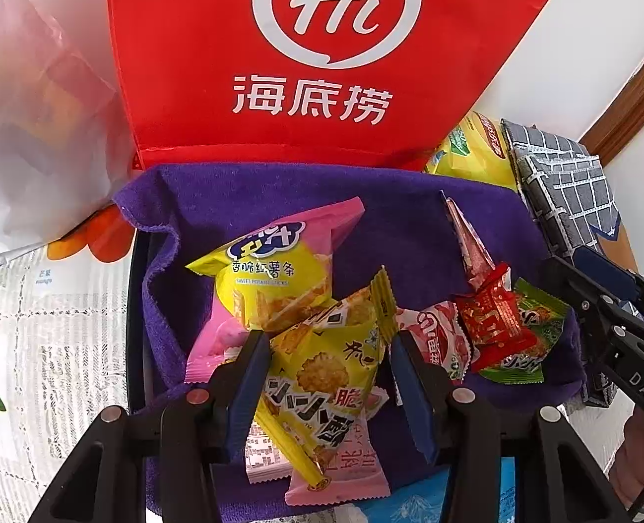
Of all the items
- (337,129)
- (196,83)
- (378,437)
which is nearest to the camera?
(196,83)

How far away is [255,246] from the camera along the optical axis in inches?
5.31

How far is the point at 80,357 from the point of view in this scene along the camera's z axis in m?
0.143

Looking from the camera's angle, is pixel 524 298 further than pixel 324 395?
Yes

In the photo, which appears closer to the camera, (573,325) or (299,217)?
(299,217)

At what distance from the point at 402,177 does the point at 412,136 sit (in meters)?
0.036

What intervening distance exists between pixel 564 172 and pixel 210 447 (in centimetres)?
45.4

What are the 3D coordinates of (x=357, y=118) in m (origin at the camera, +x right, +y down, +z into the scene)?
(0.022, -0.091, 0.178)

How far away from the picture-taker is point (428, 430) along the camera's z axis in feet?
0.224

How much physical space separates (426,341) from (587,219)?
0.339 metres

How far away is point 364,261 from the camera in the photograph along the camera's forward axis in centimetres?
21.9

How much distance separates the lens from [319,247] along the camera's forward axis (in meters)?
0.137

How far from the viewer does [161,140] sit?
164 millimetres

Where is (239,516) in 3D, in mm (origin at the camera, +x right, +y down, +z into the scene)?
(-44, 132, 113)

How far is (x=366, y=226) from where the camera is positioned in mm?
232

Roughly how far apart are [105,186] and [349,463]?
0.758 ft

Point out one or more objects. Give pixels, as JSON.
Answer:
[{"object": "fruit-printed cover", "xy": [14, 337]}]

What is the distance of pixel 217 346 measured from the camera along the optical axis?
138 millimetres
